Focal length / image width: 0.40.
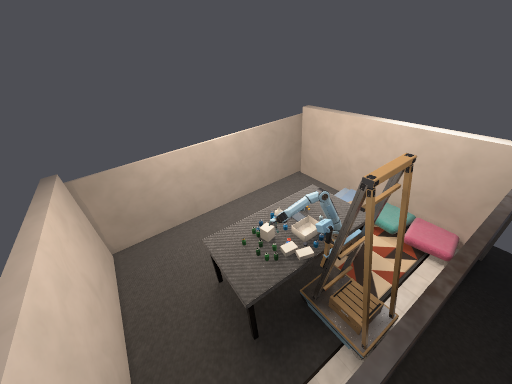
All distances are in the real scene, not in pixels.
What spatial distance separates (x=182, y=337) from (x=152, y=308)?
1.787ft

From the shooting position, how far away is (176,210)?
3.545 metres

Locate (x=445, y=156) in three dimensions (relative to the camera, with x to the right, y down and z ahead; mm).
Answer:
(2227, -417, 2534)

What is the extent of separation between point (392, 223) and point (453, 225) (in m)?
0.662

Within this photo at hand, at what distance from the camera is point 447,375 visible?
1.786m

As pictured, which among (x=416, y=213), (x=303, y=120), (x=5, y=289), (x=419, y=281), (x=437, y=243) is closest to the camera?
(x=5, y=289)

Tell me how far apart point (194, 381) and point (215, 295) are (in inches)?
31.21

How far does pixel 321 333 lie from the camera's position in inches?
83.59

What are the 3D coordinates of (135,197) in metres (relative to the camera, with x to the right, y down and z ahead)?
(-1.724, 0.079, 3.086)

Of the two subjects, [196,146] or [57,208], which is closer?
[57,208]

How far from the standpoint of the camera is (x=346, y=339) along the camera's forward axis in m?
1.914

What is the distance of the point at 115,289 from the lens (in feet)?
8.679

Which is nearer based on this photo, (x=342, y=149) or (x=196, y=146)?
(x=196, y=146)

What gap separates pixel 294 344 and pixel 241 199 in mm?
2548

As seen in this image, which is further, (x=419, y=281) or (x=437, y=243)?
(x=437, y=243)

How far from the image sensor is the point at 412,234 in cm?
280.9

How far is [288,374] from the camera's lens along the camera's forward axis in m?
1.880

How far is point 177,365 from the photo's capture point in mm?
2005

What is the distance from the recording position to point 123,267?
301.8cm

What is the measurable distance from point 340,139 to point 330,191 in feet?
3.266

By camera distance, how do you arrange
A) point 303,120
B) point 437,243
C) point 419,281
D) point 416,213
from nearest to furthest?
1. point 419,281
2. point 437,243
3. point 416,213
4. point 303,120

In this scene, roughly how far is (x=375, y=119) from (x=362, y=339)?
272.4 centimetres

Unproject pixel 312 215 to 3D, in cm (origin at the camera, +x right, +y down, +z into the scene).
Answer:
(65.6, 27.3, 250.3)
